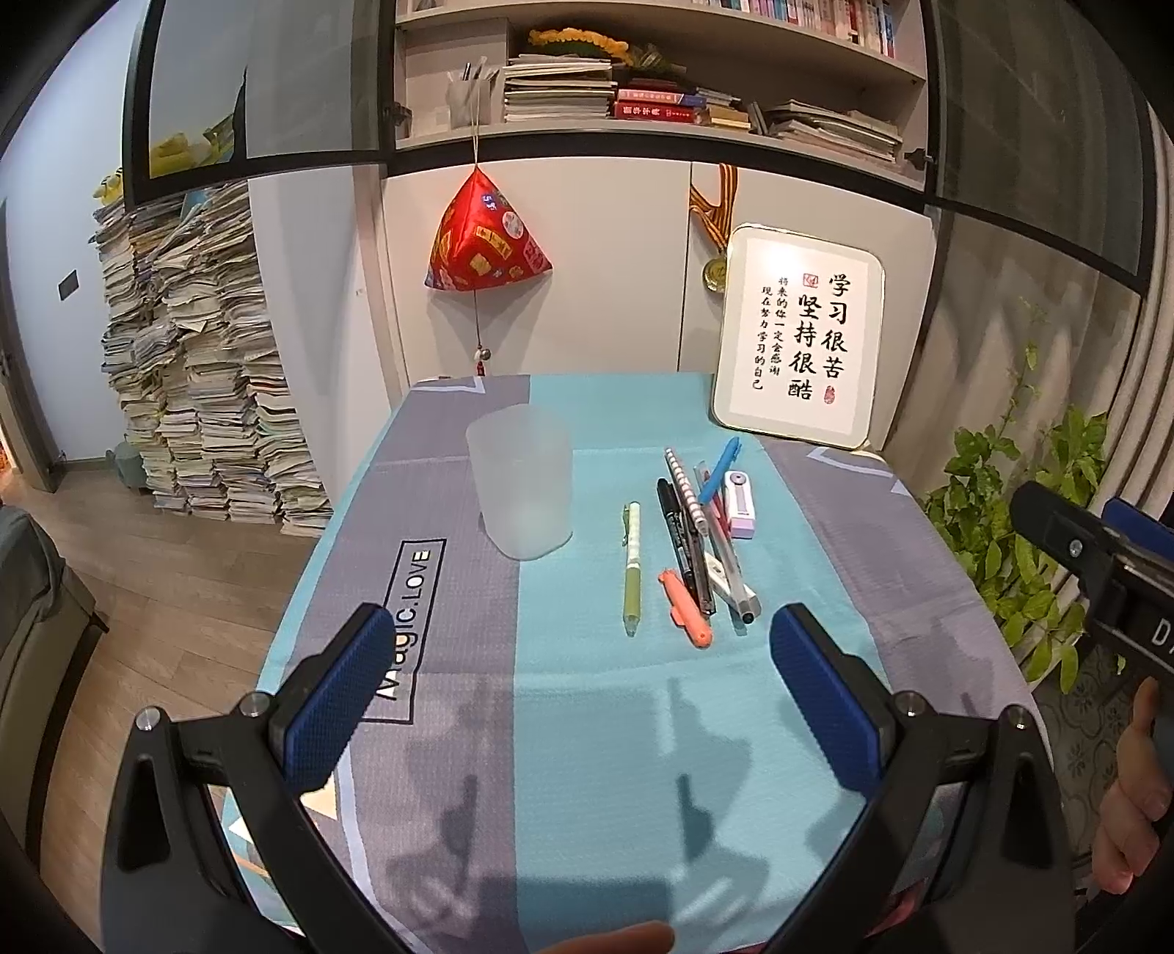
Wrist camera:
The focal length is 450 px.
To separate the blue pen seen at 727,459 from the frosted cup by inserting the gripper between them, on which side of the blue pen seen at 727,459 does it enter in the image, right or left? Left.
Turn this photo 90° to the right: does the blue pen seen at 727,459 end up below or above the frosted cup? Below.
